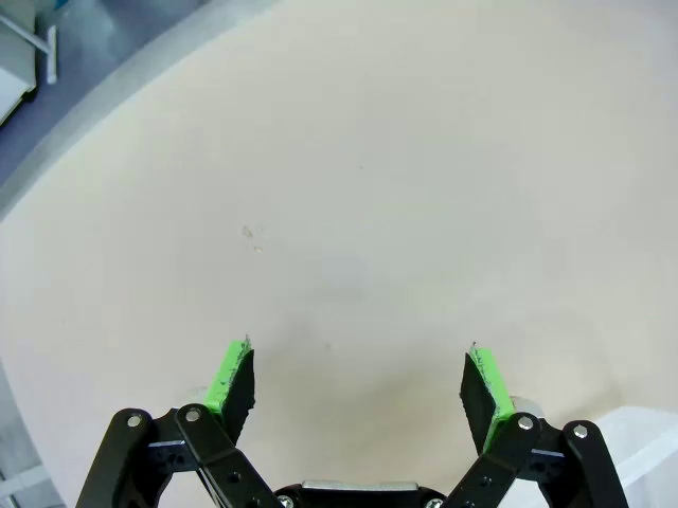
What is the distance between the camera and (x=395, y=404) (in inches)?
8.79

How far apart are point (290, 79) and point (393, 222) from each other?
0.415 ft

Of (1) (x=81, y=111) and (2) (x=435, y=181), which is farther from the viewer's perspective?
(1) (x=81, y=111)

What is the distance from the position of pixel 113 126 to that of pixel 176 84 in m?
0.063

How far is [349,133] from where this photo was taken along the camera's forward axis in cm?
24.4

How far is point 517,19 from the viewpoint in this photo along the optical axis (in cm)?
24.1

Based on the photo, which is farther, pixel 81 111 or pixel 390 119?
pixel 81 111

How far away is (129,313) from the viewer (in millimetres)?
244

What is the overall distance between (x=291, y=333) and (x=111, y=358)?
0.445 feet

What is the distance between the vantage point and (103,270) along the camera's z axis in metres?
0.249

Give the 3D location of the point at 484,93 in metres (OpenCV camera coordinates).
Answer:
(0.108, -0.118, 0.237)

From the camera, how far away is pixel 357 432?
0.222 meters

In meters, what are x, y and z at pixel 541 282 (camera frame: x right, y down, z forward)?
(0.135, 0.013, 0.220)

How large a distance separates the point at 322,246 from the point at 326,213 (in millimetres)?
21

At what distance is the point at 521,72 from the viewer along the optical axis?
0.773ft

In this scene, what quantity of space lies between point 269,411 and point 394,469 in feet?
0.288

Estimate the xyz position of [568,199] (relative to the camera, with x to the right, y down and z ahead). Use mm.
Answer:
(161, -42, 224)

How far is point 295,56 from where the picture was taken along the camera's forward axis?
25.4 cm

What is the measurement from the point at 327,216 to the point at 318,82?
98 millimetres

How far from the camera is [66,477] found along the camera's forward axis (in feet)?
0.746
